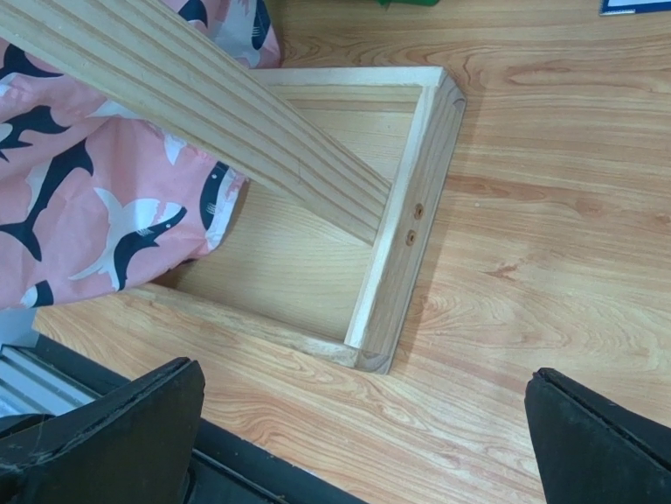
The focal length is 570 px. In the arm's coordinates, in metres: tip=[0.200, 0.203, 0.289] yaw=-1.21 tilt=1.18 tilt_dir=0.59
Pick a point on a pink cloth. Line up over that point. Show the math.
Pink cloth: at (5, 198)
Going straight down, the gripper lands at: (567, 420)
Error right in the picture ≈ -0.377 m
Error up in the picture ≈ 0.180 m
Picture right, in the arm's axes = (cos(yaw), sin(yaw)) = (cos(-1.21), sin(-1.21)) = (0.353, -0.936)
Picture up, in the arm's axes = (-sin(yaw), cos(yaw)) = (0.936, 0.353)
Move = error right · picture right + error up · picture up = -0.377 · (0.353, -0.936) + 0.180 · (0.936, 0.353) = (0.035, 0.416) m
Target = tip + move = (0.200, 0.203) + (0.035, 0.416) = (0.235, 0.619) m
Length of the move = √(0.035² + 0.416²) = 0.417 m
Lined up before moving (within 0.02 m)? 0.417 ≥ 0.02, so no
